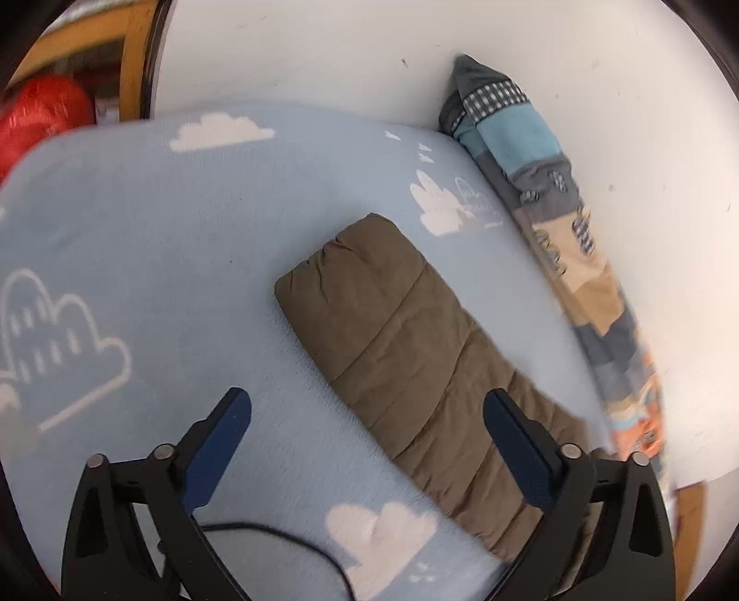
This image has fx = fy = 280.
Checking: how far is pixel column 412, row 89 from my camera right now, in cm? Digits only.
42

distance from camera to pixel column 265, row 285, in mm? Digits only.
193

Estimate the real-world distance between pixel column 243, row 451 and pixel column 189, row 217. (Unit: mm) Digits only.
170

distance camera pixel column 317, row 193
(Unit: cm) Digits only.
25

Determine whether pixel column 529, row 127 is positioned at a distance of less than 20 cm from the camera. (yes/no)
No.

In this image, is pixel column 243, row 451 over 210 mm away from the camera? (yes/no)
No.

